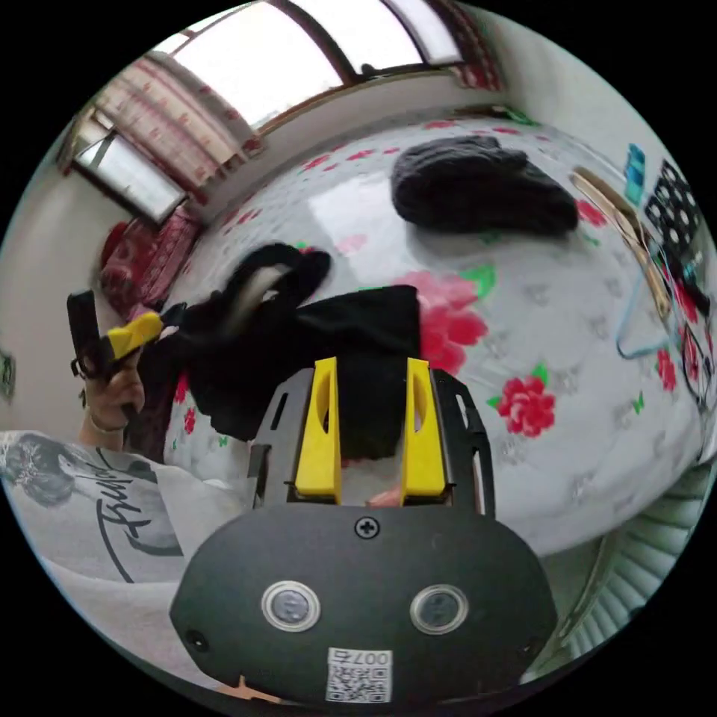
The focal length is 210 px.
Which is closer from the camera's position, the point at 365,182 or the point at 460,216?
the point at 460,216

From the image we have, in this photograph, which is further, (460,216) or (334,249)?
(334,249)

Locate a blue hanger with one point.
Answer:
[642, 321]

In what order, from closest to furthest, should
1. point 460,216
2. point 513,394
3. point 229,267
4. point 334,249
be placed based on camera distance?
point 513,394
point 460,216
point 334,249
point 229,267

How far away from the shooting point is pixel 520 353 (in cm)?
25.1

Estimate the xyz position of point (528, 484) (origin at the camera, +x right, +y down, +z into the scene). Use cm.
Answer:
(22.0, 15.7, 19.3)

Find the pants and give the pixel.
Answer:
(358, 328)

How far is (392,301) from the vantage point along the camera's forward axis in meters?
0.340

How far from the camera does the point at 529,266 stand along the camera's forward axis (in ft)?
0.922

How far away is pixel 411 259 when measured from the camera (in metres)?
0.389

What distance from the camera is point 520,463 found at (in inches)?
8.19

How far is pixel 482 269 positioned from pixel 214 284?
3.268ft

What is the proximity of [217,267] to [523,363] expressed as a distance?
4.017 ft

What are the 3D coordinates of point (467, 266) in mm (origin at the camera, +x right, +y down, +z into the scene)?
(200, -180, 332)

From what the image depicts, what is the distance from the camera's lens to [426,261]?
37.3cm

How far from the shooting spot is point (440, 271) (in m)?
0.352

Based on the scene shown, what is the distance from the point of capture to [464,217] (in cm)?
33.4

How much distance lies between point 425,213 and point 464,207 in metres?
0.084

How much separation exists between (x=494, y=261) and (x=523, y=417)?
10.97 inches

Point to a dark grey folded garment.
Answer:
(478, 187)
